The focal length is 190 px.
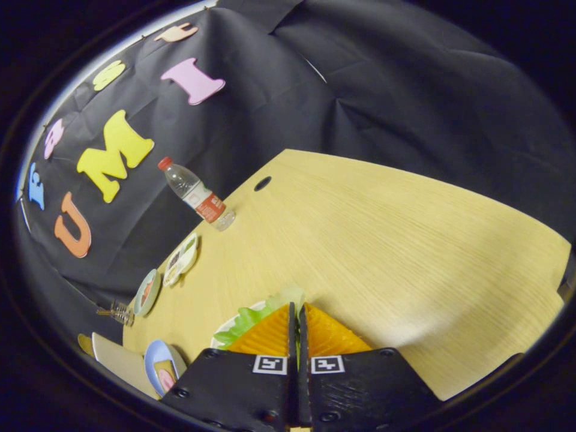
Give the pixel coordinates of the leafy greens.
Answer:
(251, 315)

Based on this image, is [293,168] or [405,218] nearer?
[405,218]

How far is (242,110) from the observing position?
0.662 metres

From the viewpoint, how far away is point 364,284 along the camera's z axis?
0.158 meters

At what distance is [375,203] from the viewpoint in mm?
227

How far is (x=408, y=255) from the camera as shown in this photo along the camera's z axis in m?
0.151

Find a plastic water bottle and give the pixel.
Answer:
(196,195)

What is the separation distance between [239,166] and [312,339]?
0.768 metres

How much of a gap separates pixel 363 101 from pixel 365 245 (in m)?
0.676

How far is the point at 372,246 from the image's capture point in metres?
0.185

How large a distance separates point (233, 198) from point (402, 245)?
536 mm

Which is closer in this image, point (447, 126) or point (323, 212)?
point (323, 212)

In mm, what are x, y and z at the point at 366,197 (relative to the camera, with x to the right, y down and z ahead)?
(106, -30, 247)

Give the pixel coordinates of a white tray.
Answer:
(224, 327)

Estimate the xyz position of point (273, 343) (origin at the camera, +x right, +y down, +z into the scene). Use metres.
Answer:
(-0.010, 0.079, 0.082)

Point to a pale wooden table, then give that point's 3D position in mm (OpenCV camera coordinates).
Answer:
(395, 240), at (107, 28, 171)

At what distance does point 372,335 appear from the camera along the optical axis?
0.376ft

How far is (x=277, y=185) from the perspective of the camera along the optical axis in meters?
0.466

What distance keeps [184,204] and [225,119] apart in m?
0.429

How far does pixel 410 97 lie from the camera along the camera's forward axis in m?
0.379

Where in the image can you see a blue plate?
(155,353)

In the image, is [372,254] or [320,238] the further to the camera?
[320,238]
